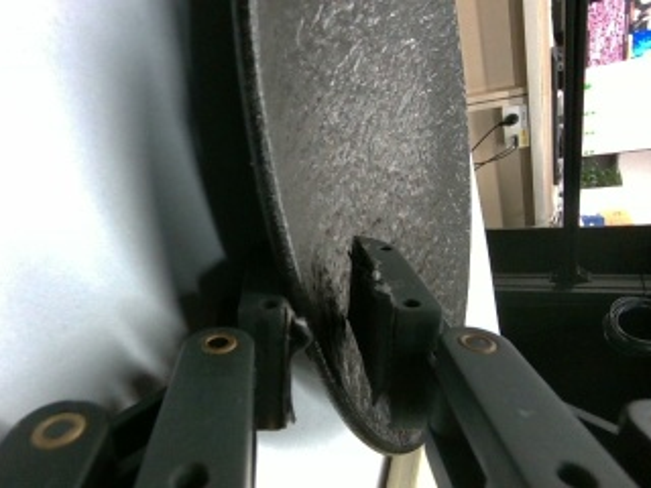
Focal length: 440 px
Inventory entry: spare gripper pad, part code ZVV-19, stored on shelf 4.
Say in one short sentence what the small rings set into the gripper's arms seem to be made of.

They seem to be made of brass-coloured metal.

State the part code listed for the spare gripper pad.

ZVV-19

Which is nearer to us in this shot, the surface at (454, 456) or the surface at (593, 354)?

The surface at (454, 456)

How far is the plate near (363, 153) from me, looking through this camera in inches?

6.0 inches

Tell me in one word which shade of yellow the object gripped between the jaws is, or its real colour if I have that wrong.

Black

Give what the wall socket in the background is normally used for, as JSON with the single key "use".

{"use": "supplying electricity to plugged-in devices"}

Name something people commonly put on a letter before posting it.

A postage stamp

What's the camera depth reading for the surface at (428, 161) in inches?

8.3 inches

